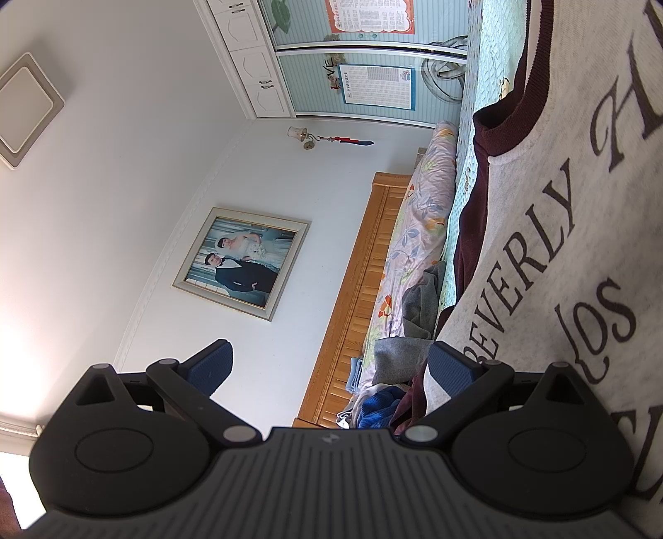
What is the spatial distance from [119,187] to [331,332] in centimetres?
174.4

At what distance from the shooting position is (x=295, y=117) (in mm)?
2752

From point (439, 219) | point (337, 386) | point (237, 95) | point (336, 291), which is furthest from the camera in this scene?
point (237, 95)

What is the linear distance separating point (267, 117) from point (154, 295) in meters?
2.012

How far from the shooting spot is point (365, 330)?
1.604 metres

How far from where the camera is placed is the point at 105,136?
1473 millimetres

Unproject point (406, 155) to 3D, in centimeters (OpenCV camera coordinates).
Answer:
(58.5, -91.8, 232.4)

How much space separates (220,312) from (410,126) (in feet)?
7.186

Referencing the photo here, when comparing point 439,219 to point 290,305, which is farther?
point 290,305

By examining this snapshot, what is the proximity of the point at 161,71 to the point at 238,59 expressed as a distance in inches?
31.41

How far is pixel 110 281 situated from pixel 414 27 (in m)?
2.862

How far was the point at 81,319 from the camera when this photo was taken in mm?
1609

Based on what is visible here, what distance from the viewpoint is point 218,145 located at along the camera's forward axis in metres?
2.581

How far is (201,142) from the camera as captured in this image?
2358 millimetres

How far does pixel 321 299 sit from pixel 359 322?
36.0cm

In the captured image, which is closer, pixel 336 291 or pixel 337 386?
pixel 337 386

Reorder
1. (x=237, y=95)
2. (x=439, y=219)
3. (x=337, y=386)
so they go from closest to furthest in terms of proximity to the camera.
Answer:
1. (x=439, y=219)
2. (x=337, y=386)
3. (x=237, y=95)

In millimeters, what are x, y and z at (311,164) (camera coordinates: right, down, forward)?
(-182, -858, 2415)

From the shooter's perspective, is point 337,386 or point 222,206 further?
point 222,206

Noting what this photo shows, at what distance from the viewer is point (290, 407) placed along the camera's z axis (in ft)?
5.392

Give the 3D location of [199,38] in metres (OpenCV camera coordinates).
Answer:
(-1.126, -1.937, 1.868)

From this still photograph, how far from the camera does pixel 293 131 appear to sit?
8.458 ft

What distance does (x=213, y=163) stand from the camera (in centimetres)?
257.7
